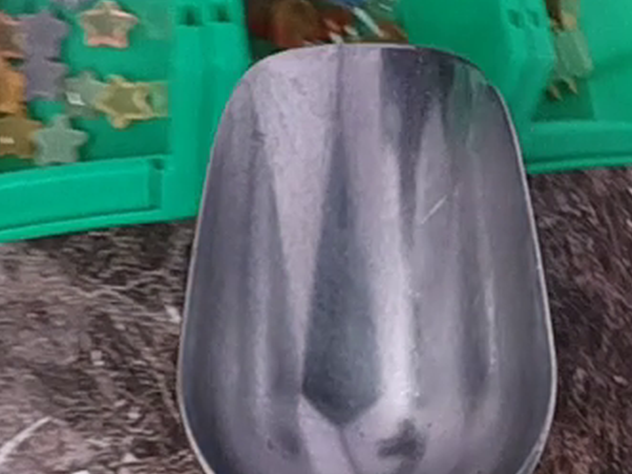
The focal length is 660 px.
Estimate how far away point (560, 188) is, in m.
0.38
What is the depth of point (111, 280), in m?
0.28
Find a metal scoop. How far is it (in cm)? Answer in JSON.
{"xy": [369, 348], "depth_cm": 9.6}
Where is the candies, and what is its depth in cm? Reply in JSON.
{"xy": [6, 35], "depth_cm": 22.1}
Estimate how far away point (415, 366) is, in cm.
9.7
